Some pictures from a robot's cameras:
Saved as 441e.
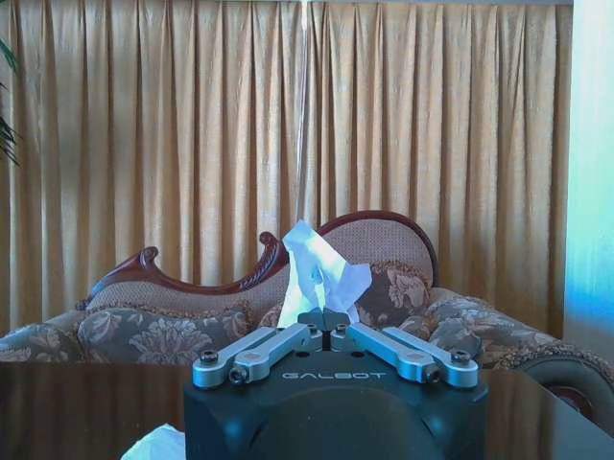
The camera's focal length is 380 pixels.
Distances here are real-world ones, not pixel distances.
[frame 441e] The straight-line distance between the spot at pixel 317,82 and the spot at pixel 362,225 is 1.05 metres.
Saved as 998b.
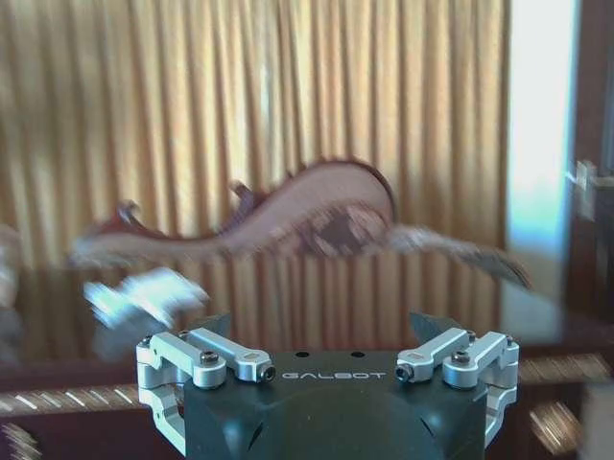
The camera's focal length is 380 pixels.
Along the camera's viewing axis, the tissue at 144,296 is 0.46 metres out.
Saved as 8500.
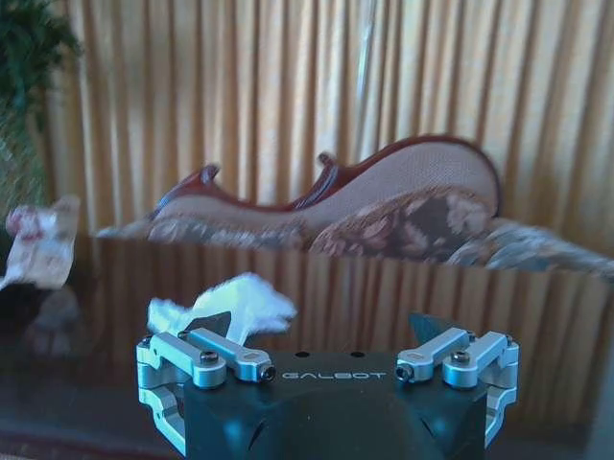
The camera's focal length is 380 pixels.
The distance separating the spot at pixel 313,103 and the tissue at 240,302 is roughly 2.06 metres.
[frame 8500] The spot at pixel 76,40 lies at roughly 1.91 metres from the camera.
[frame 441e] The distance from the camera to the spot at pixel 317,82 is 2.29 metres.
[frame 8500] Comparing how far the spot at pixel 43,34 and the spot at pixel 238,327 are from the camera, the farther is the spot at pixel 43,34.
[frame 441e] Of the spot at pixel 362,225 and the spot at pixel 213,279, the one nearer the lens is the spot at pixel 362,225.
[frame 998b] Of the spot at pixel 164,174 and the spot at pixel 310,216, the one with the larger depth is the spot at pixel 164,174.
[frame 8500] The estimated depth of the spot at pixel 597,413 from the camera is 0.27 metres.
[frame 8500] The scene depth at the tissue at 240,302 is 0.36 metres.
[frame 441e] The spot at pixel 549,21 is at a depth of 2.31 metres.
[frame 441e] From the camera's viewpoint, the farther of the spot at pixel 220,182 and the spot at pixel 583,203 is the spot at pixel 220,182.
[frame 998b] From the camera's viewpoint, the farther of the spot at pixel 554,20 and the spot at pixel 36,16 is the spot at pixel 36,16.
